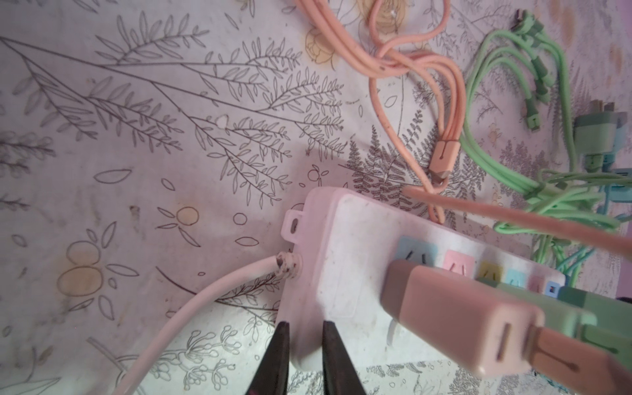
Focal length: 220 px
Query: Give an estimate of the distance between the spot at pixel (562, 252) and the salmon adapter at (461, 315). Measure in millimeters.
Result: 342 millimeters.
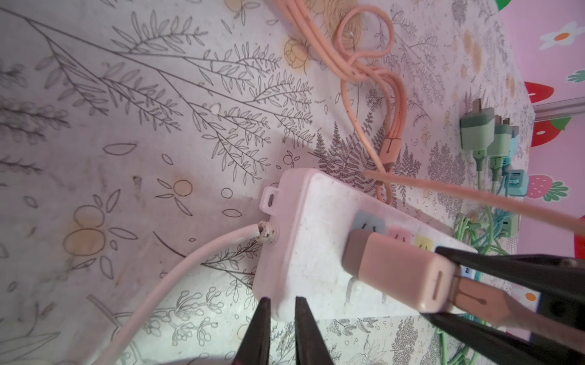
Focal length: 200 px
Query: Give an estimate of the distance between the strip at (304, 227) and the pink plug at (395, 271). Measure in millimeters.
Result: 48 millimeters.
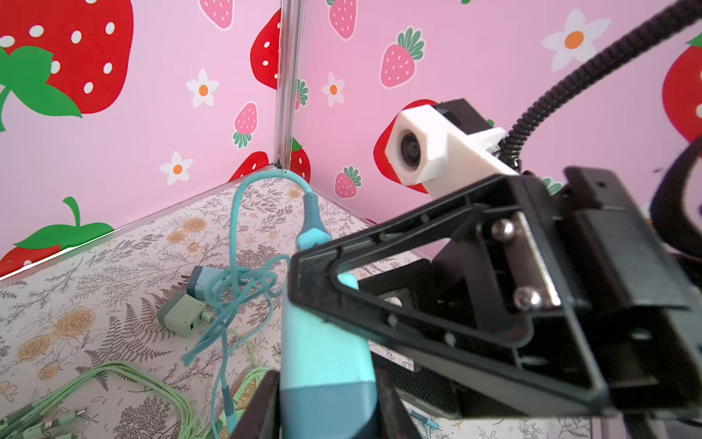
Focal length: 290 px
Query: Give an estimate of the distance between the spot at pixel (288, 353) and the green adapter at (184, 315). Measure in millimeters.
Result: 346 millimeters.
